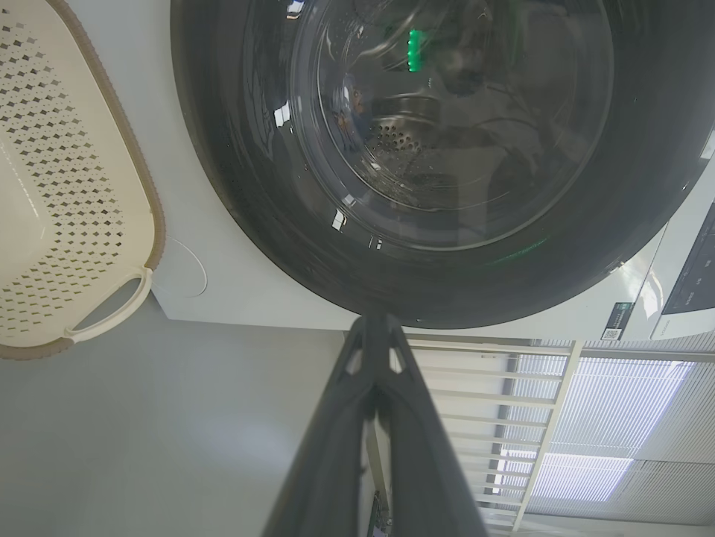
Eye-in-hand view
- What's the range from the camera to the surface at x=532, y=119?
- It's about 32.5 centimetres away.
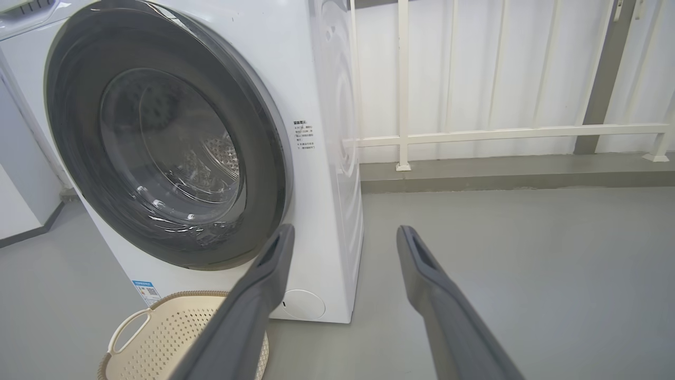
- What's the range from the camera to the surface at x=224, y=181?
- It's about 50.7 centimetres away.
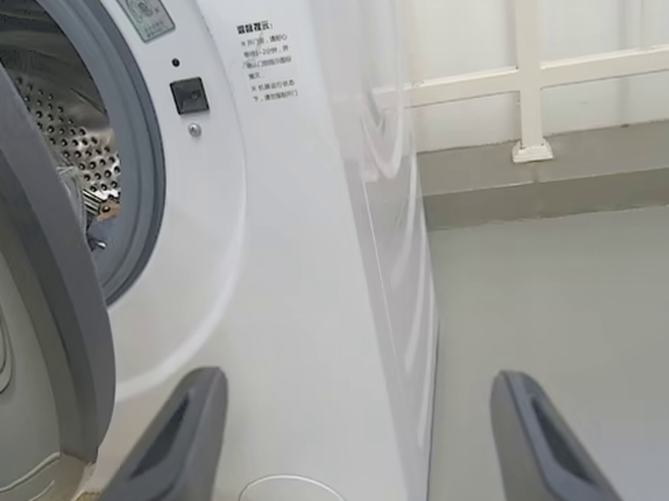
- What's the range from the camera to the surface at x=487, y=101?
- It's about 113.9 centimetres away.
